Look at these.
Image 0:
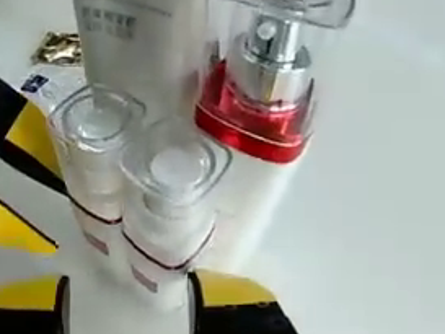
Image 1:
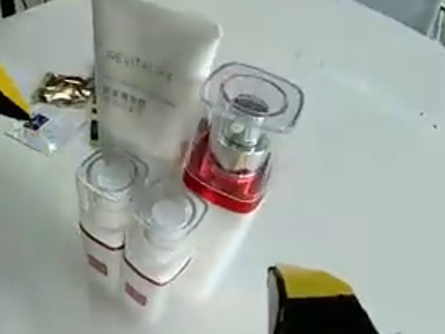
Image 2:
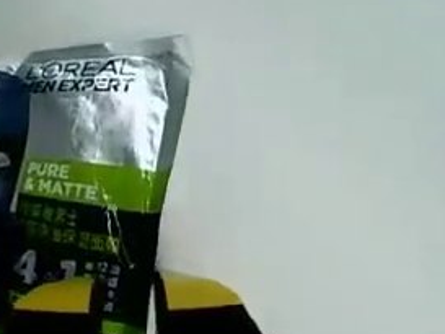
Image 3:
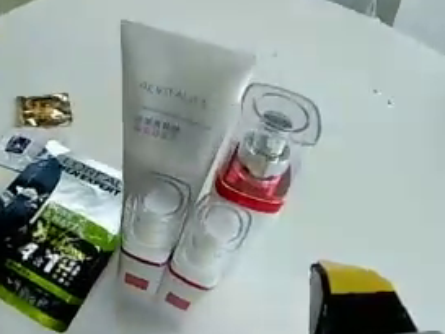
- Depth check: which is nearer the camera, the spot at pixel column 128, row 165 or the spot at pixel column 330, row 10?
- The spot at pixel column 128, row 165.
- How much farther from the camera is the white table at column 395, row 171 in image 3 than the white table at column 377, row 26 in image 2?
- 28.5 centimeters.
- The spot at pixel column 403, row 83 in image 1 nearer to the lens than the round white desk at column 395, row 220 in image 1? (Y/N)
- N.
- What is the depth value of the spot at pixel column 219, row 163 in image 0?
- 9.9 centimeters.
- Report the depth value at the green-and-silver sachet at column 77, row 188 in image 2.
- 13.6 centimeters.
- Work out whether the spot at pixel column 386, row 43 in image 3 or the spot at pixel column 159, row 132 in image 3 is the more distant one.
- The spot at pixel column 386, row 43 in image 3.
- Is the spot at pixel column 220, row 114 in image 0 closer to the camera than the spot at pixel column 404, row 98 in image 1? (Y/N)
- Y.
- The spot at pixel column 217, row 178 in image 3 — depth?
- 17.4 centimeters.
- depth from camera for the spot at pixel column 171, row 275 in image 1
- 15.6 centimeters.
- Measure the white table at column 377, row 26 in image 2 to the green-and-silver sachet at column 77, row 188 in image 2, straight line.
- 15.5 centimeters.
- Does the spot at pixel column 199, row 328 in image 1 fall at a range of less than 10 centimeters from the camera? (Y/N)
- N.
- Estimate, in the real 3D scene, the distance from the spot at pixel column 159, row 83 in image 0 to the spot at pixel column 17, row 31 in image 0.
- 33.5 centimeters.
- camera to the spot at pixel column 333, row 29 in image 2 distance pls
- 14.4 centimeters.
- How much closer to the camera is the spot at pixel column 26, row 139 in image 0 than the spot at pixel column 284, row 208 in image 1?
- 19.3 centimeters.
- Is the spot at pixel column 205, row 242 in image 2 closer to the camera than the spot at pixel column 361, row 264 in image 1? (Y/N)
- Y.
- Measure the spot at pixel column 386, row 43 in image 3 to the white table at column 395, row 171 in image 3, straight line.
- 55.7 centimeters.
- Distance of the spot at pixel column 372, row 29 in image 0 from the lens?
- 43.4 centimeters.
